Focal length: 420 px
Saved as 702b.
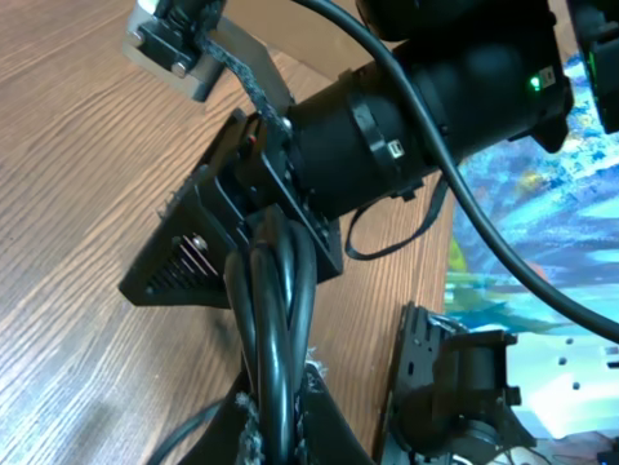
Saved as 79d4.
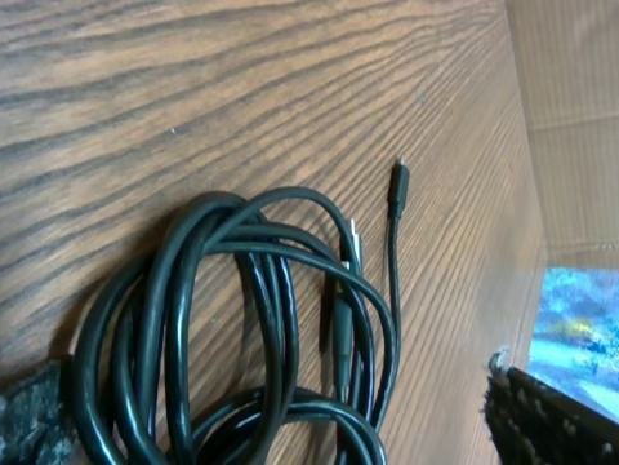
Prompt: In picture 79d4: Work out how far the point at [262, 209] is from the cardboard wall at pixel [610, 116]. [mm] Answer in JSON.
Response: {"result_mm": 531}

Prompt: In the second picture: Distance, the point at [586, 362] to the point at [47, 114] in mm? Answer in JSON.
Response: {"result_mm": 837}

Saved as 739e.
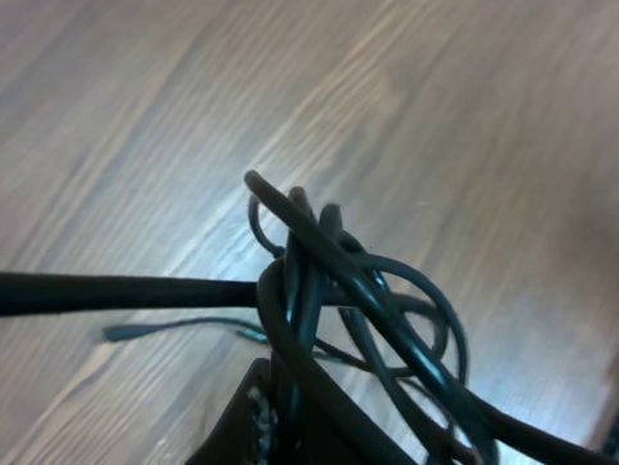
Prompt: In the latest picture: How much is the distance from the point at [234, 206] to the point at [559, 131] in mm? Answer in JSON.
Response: {"result_mm": 312}

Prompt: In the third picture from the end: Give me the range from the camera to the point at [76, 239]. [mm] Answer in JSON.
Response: {"result_mm": 420}

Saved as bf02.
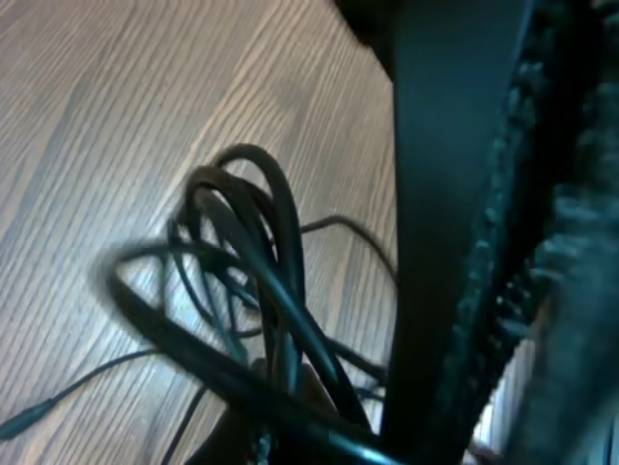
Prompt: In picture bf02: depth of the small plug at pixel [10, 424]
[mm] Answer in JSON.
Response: {"result_mm": 282}

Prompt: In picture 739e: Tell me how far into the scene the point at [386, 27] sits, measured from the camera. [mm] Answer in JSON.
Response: {"result_mm": 408}

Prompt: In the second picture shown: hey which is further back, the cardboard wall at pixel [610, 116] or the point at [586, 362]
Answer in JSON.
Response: {"result": "point at [586, 362]"}

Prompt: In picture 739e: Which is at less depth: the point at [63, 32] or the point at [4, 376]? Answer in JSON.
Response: {"result": "point at [4, 376]"}

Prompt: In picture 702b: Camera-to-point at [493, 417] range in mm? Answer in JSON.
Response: {"result_mm": 306}

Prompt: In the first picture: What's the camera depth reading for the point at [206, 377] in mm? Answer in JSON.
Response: {"result_mm": 399}

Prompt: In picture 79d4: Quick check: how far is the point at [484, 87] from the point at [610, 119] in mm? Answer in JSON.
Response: {"result_mm": 221}

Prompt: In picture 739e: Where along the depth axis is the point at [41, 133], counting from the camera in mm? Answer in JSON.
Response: {"result_mm": 348}

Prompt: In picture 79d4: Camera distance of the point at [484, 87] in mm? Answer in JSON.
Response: {"result_mm": 399}

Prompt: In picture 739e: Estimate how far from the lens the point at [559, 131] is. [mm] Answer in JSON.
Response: {"result_mm": 405}

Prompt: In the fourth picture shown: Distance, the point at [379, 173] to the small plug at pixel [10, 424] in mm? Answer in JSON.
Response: {"result_mm": 358}

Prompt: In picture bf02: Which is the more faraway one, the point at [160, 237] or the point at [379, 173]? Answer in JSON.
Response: {"result": "point at [379, 173]"}

